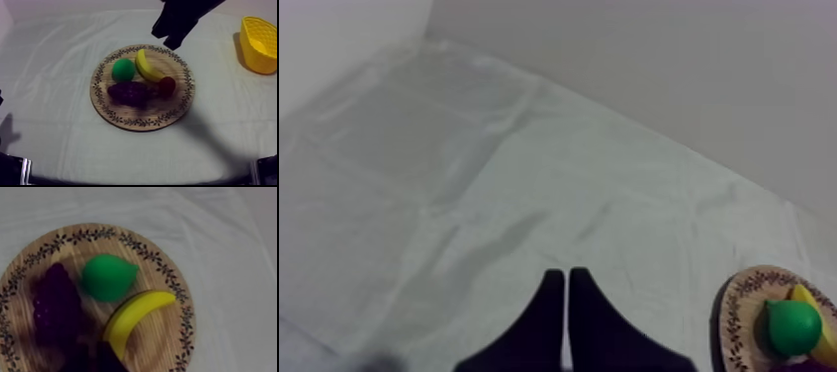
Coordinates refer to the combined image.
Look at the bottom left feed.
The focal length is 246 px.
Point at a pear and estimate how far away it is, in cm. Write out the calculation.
Location: (109, 276)
Edge pixels: (84, 267), (130, 289)
Apparent size = √((130 - 84)² + (289 - 267)²) = 51 px
Physical size ≈ 6.8 cm
Depth = focal length · physical size / apparent size = 246 · 6.8 / 51 = 32.8 cm
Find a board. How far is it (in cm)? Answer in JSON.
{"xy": [12, 294], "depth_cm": 33.2}
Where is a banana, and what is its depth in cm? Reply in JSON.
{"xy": [133, 319], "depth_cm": 32.3}
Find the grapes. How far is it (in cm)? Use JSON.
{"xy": [56, 302], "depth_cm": 30.1}
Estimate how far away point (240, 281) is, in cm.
39.8
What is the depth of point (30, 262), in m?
0.346
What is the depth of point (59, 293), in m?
0.307
